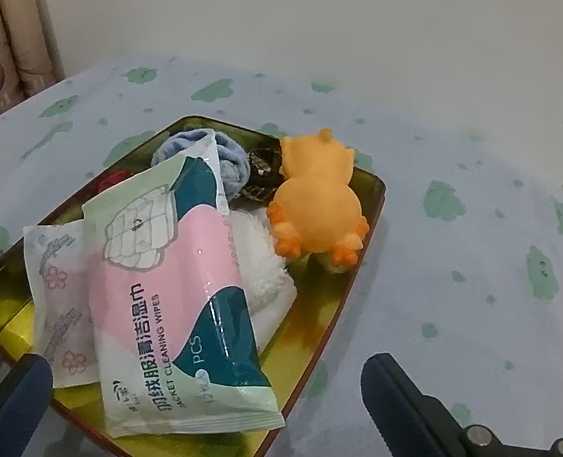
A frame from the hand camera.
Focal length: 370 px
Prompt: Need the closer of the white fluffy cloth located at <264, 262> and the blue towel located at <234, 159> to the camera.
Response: The white fluffy cloth

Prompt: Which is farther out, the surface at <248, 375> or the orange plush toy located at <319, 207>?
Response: The orange plush toy located at <319, 207>

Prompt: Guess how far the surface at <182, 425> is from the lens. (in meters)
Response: Roughly 0.142 meters

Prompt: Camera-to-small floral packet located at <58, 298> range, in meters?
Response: Roughly 0.175 meters

